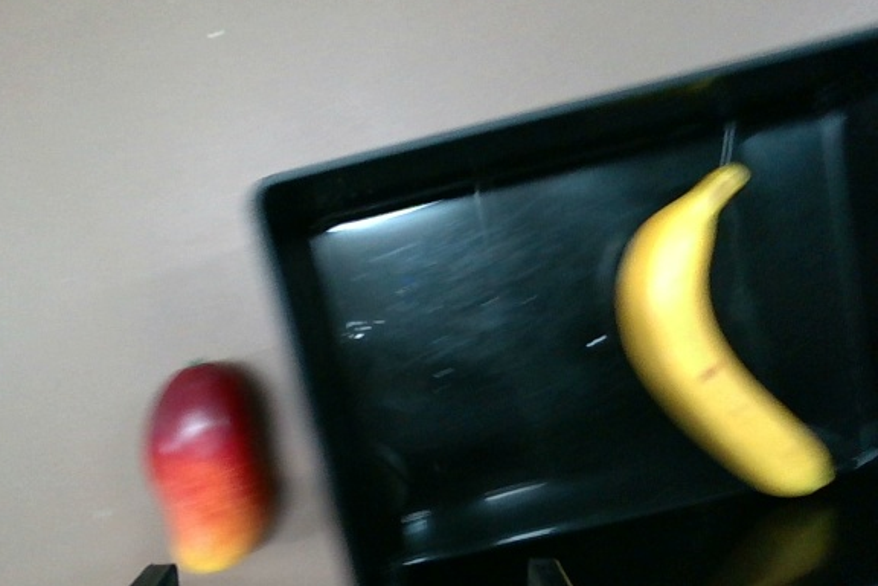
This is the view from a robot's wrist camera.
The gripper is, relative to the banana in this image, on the left.
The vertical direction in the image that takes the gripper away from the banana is down.
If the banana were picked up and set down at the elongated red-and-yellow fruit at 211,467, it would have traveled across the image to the left.
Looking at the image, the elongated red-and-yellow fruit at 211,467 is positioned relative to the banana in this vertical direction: down.
